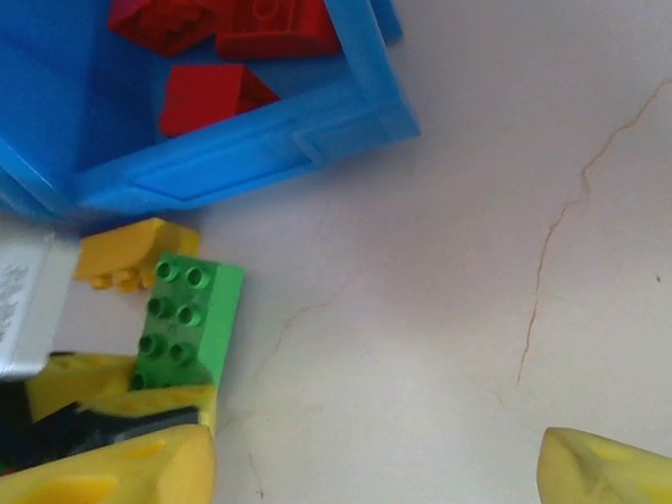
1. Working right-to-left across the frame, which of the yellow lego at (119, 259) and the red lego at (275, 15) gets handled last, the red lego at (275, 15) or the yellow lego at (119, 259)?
the yellow lego
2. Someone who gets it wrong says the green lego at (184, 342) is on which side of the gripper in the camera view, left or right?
right
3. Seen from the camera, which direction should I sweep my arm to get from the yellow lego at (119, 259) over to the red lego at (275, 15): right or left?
right
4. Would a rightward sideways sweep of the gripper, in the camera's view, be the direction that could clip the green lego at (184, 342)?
no
